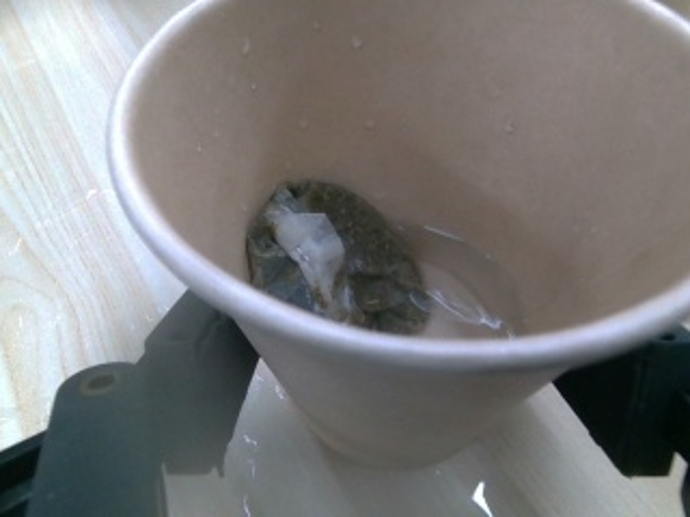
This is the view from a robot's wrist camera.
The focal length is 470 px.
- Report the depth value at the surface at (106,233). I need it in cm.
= 15.0
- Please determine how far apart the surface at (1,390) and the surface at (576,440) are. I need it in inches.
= 5.6
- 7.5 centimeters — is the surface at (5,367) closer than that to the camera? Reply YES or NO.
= NO
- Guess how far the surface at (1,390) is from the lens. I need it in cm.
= 12.0
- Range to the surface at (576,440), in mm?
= 107
